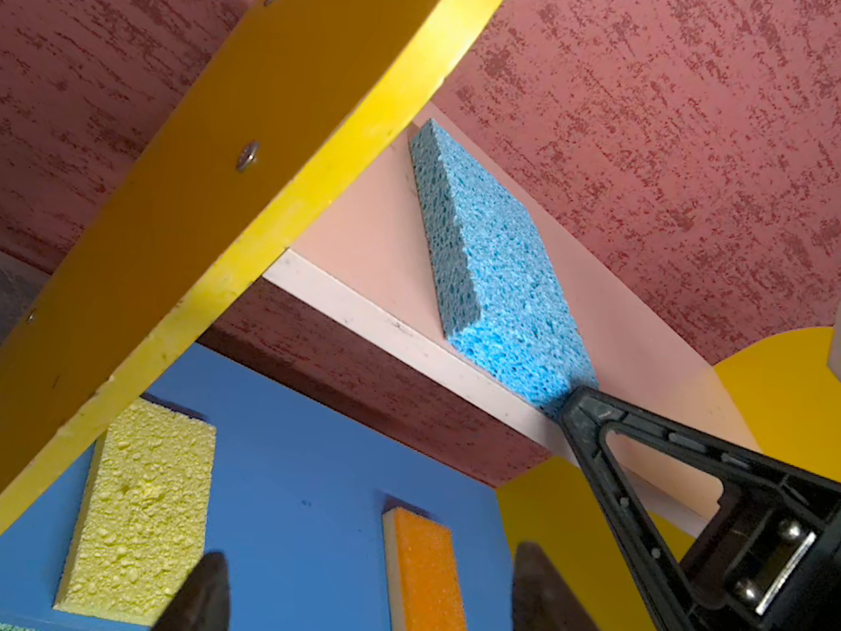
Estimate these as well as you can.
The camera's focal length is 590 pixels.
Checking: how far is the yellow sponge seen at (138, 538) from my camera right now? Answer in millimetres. 339 millimetres.
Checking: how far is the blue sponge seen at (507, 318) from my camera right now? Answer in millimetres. 198 millimetres.
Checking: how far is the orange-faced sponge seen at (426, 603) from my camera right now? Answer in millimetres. 460 millimetres.
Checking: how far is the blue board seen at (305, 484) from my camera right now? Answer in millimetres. 468 millimetres.
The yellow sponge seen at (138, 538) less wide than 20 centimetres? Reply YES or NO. YES
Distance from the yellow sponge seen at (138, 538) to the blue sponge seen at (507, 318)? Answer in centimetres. Around 26.7 centimetres.
